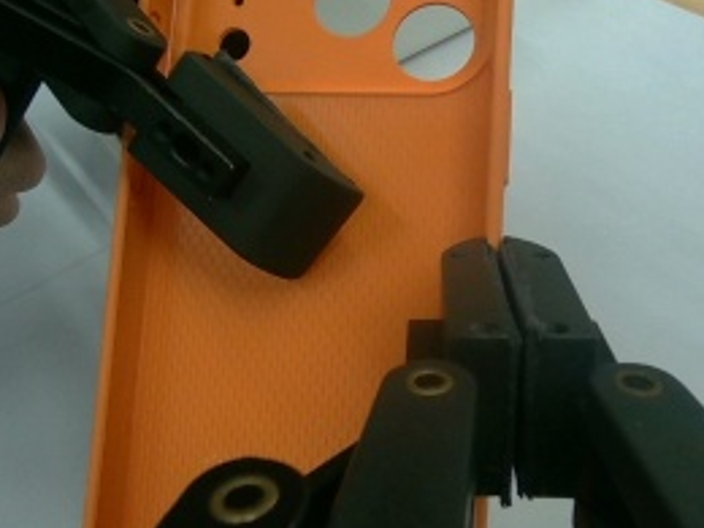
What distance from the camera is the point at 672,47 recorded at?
0.364 metres

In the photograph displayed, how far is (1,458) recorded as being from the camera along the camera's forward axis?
0.254 m

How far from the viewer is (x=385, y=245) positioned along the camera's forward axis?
0.113 m

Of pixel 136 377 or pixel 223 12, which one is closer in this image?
pixel 136 377

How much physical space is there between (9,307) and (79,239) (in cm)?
4.5

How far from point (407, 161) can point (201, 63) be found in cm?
5.3

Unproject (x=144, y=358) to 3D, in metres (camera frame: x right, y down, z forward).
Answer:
(-0.040, 0.018, 0.122)

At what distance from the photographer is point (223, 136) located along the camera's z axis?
0.408ft

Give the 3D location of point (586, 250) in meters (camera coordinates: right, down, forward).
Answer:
(0.114, -0.007, 0.273)

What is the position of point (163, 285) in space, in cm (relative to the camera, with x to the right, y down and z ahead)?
(-3.7, 0.4, 12.3)

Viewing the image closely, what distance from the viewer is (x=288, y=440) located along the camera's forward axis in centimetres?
11.0

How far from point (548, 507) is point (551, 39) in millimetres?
309

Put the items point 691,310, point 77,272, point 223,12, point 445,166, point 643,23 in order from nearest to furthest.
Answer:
point 445,166 → point 223,12 → point 691,310 → point 77,272 → point 643,23

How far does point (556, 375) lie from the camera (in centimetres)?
6.8

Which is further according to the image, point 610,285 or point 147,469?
point 610,285

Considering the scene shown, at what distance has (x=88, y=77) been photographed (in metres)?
0.132

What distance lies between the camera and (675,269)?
25.9cm

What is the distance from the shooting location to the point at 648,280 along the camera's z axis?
0.257 meters

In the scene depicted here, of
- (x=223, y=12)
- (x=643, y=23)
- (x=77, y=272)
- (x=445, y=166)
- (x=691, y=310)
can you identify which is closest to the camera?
(x=445, y=166)

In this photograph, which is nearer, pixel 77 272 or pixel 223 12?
pixel 223 12

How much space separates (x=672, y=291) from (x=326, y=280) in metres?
0.205

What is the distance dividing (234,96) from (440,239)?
0.052m

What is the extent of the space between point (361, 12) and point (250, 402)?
0.381 m
